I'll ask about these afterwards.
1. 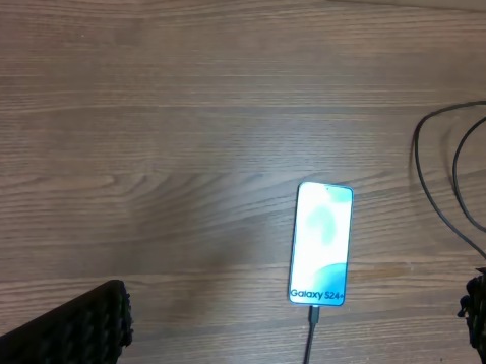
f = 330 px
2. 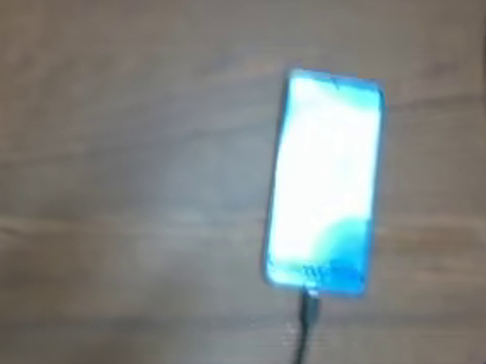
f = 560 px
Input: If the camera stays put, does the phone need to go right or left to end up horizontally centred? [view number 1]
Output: Left.
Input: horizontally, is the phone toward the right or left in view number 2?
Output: Right.
